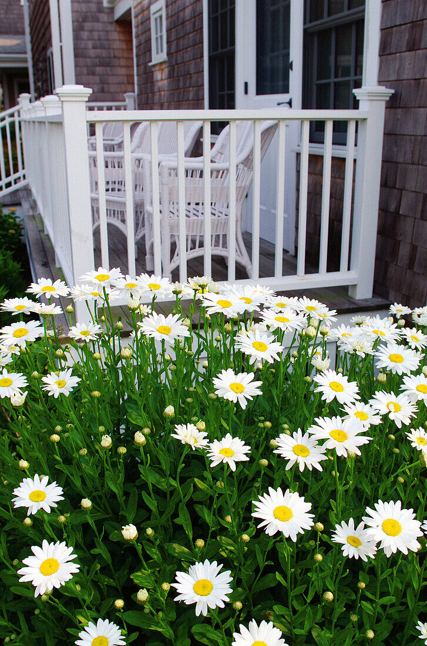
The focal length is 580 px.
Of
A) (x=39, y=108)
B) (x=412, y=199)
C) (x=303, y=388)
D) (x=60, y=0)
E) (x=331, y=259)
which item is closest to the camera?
(x=303, y=388)

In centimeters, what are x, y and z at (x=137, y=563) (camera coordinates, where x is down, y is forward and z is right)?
(56, 134, -18)

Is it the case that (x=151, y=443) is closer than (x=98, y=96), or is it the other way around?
(x=151, y=443)

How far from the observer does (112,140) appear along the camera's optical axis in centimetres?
656

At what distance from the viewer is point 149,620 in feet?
3.60

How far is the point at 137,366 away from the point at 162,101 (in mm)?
7191

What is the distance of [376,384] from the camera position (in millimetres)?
1749

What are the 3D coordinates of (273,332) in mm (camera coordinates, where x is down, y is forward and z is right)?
(28, 1688, 176)

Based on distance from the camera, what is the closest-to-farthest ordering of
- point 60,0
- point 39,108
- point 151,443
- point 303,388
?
point 151,443, point 303,388, point 39,108, point 60,0

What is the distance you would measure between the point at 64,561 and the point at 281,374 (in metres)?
0.73

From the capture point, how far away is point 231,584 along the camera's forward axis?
1168mm

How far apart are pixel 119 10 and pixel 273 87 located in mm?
7428

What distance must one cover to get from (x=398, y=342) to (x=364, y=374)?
4.37 ft

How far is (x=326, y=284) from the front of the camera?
330cm

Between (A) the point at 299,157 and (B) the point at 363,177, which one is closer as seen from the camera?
(B) the point at 363,177

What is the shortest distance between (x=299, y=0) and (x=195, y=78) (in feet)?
8.57

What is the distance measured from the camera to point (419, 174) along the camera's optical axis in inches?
120

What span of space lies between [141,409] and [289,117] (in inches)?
84.6

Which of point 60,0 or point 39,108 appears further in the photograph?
point 60,0

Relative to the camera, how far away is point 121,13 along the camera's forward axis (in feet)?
34.4

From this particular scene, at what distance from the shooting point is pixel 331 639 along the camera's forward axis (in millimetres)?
1094

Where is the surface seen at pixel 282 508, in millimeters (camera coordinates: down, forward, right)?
(336, 1050, 124)

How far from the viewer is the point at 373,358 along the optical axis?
74.0 inches
